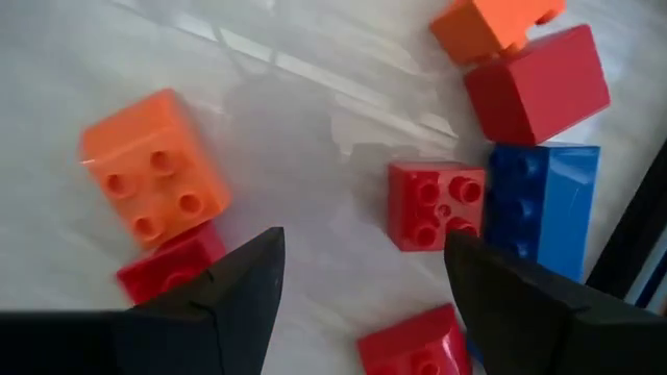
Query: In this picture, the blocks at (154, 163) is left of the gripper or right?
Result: left
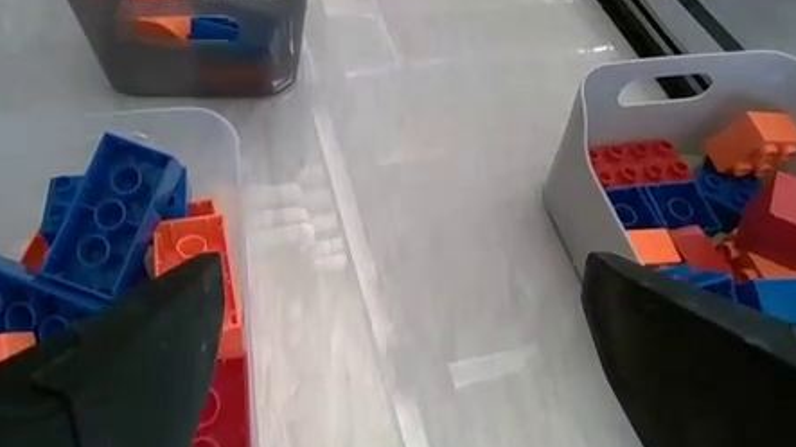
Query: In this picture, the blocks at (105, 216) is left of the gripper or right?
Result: left
